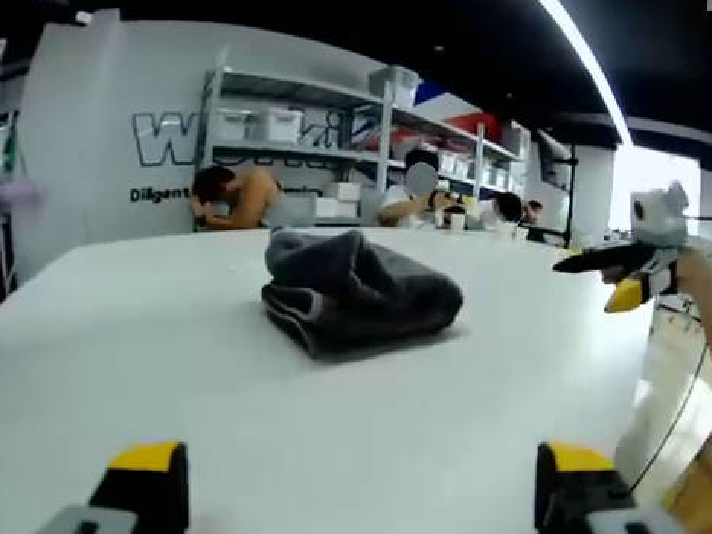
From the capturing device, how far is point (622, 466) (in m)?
0.121

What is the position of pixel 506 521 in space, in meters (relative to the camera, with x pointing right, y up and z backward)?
(0.072, -0.121, -0.106)

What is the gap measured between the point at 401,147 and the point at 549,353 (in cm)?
353.9

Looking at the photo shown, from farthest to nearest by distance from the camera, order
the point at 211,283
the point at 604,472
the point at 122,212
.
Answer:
the point at 122,212 > the point at 211,283 > the point at 604,472

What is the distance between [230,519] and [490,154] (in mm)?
5180

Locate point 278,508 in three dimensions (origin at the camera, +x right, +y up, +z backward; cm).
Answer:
(-3.9, -11.2, -11.7)

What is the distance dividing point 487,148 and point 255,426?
490.5cm

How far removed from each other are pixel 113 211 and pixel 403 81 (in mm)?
2968

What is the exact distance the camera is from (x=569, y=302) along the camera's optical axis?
1.680ft

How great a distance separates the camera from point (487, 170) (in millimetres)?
4418

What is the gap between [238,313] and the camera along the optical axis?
0.362 metres

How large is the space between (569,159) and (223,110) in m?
2.676

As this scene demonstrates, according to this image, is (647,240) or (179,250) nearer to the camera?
(647,240)

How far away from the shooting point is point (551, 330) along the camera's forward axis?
365 millimetres

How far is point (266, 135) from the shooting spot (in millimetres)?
2095

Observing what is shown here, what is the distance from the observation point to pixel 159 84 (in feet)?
6.262

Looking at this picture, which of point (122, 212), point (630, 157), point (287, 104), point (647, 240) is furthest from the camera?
point (630, 157)

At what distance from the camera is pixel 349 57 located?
9.938 ft

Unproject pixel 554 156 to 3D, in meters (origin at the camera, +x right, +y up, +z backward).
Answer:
(1.417, 0.853, -1.934)

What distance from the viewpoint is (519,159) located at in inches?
186.80

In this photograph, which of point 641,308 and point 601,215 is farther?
point 601,215

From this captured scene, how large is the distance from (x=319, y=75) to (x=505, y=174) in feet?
11.131

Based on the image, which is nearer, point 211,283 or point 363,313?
point 363,313
